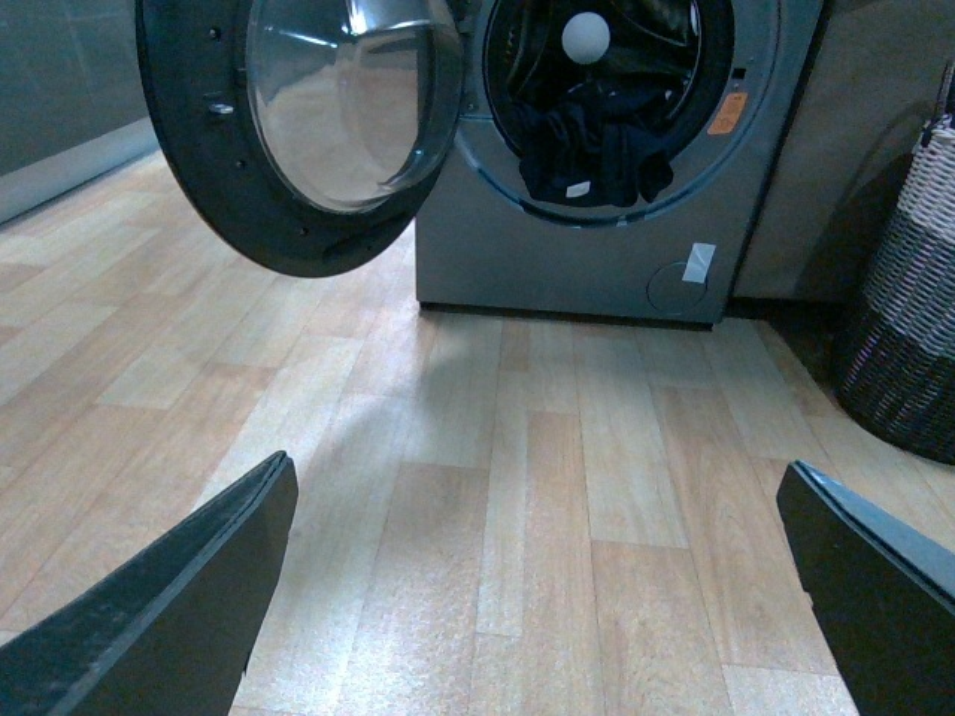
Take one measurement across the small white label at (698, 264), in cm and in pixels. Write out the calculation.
Physical size ≈ 7.7 cm
Edge pixels: (693, 282), (705, 243)
Apparent size = sqrt((705 - 693)^2 + (282 - 243)^2) = 41 px
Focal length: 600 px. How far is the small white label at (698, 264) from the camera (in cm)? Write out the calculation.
Depth = focal length * physical size / apparent size = 600 * 7.7 / 41 = 112.7 cm
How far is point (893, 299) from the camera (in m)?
0.942
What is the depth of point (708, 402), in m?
1.025
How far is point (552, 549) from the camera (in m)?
0.746
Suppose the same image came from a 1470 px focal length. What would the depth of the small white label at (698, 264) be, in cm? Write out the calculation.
Depth = focal length * physical size / apparent size = 1470 * 7.7 / 41 = 276.1 cm
